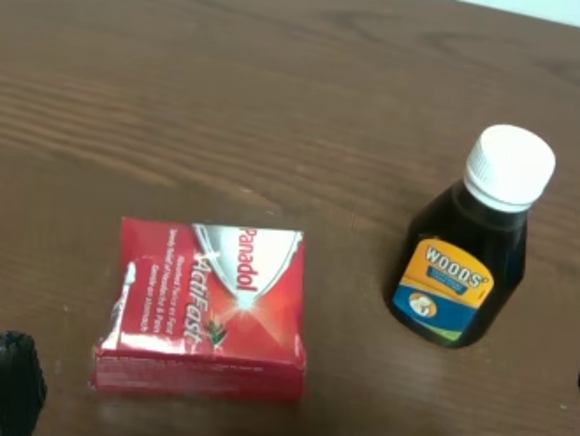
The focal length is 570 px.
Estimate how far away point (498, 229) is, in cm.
22.9
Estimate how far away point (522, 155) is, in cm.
21.6
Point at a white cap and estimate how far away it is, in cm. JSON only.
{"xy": [510, 166], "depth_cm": 21.4}
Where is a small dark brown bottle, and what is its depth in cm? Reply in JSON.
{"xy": [459, 276], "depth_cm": 24.6}
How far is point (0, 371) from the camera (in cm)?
8.3
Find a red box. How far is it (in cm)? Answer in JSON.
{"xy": [206, 317], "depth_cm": 23.5}
